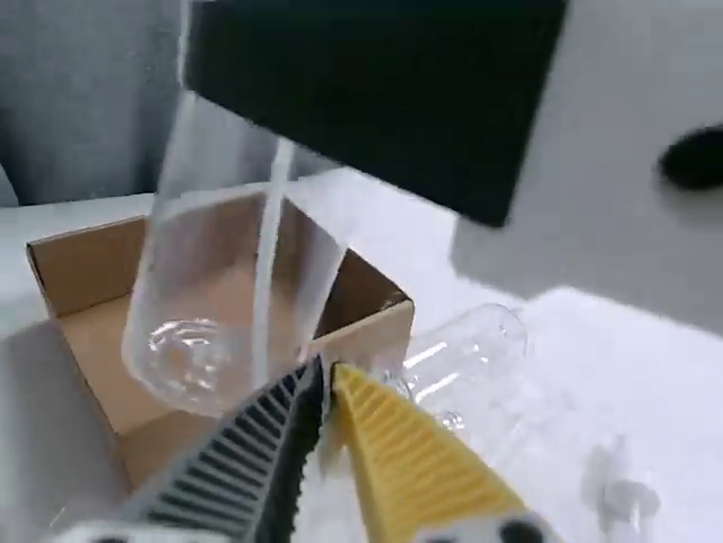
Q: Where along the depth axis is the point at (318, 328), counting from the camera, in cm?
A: I'd estimate 32.2 cm.
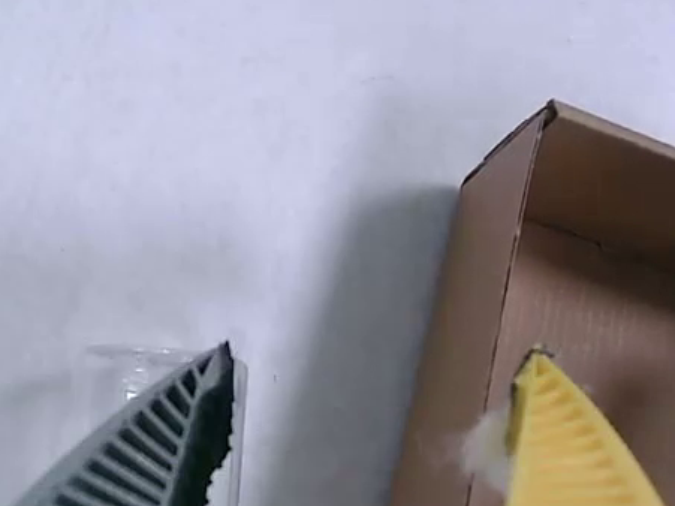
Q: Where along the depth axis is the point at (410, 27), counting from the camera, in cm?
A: I'd estimate 24.7 cm.
